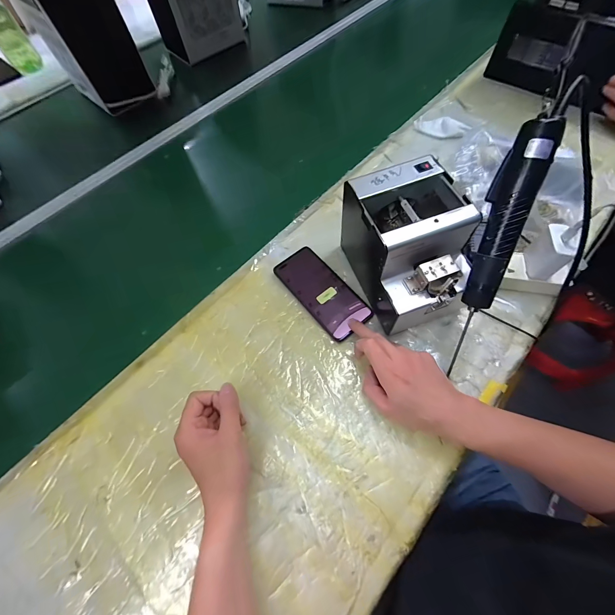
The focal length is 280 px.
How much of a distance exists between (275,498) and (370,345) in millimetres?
217

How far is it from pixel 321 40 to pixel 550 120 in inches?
31.27

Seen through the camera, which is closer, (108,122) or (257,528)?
(257,528)

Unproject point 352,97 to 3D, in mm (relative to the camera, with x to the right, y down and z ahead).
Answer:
(136, -635, 849)

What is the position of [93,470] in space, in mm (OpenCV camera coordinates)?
(-273, 208, 359)

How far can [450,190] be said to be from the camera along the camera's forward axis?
358 mm

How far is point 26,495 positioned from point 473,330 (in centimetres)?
62.7

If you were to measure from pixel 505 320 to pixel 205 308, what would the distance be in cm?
45.6

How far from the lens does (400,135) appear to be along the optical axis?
595 millimetres

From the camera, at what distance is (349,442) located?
1.181ft

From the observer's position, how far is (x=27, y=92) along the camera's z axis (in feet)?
2.441

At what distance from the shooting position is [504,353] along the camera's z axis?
0.393 metres

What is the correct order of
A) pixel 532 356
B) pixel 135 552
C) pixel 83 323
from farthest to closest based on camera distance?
pixel 532 356 > pixel 83 323 > pixel 135 552

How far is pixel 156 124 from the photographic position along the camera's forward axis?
0.829 m

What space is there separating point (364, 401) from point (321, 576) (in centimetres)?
19.0

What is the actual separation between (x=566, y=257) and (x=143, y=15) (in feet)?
4.579

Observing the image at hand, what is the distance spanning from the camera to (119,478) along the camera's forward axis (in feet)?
1.159

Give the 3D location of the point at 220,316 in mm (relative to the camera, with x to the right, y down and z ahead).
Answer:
(-136, 14, 441)

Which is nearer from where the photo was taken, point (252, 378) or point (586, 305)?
point (252, 378)

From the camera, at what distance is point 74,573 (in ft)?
1.026

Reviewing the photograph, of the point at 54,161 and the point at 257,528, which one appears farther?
the point at 54,161

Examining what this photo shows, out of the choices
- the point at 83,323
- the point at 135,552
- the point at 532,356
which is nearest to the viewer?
the point at 135,552

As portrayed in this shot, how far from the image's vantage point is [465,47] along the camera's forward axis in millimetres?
1027
